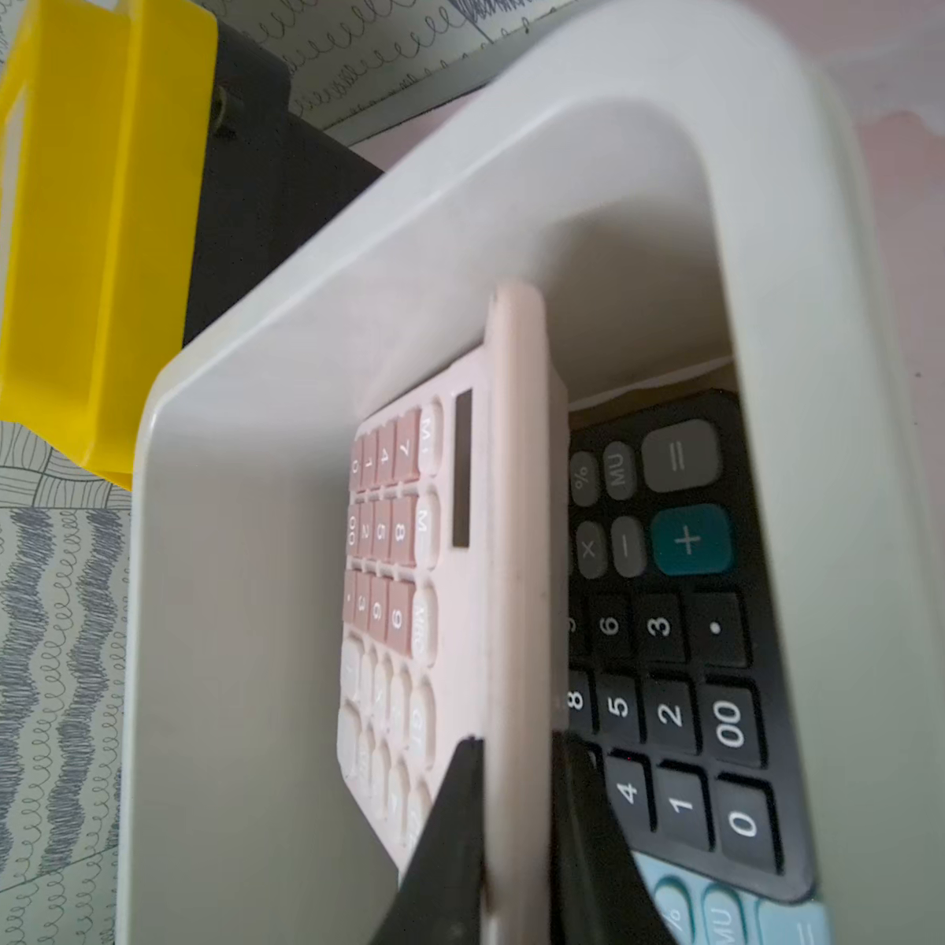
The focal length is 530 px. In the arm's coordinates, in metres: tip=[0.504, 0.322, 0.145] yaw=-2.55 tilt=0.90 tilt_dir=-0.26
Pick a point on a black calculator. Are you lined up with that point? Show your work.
Black calculator: pixel (665, 655)
Going straight down, the gripper lands at: (675, 693)
Offset right in the image ≈ -0.002 m
Offset up in the image ≈ 0.010 m
Image right, in the arm's axes = (cos(yaw), sin(yaw)) = (cos(-2.55), sin(-2.55)) = (-0.830, -0.558)
Image up, in the arm's axes = (-sin(yaw), cos(yaw)) = (0.558, -0.830)
Move = offset right × image right + offset up × image up = -0.002 × (-0.830, -0.558) + 0.010 × (0.558, -0.830) = (0.007, -0.007) m
Goal = tip + move = (0.504, 0.322) + (0.007, -0.007) = (0.511, 0.315) m
Distance to move = √(0.007² + (-0.007)²) = 0.010 m
Lined up (within 0.02 m)? 0.010 < 0.02, so yes
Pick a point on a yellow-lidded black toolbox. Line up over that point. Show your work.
Yellow-lidded black toolbox: pixel (92, 246)
Going straight down, the gripper lands at: (675, 693)
Offset right in the image ≈ -0.164 m
Offset up in the image ≈ 0.136 m
Image right, in the arm's axes = (cos(yaw), sin(yaw)) = (cos(-2.55), sin(-2.55)) = (-0.830, -0.558)
Image up, in the arm's axes = (-sin(yaw), cos(yaw)) = (0.558, -0.830)
Move = offset right × image right + offset up × image up = -0.164 × (-0.830, -0.558) + 0.136 × (0.558, -0.830) = (0.212, -0.021) m
Goal = tip + move = (0.504, 0.322) + (0.212, -0.021) = (0.716, 0.301) m
Distance to move = √(0.212² + (-0.021)²) = 0.213 m
Lined up before the move (within 0.02 m)? 0.213 ≥ 0.02, so no
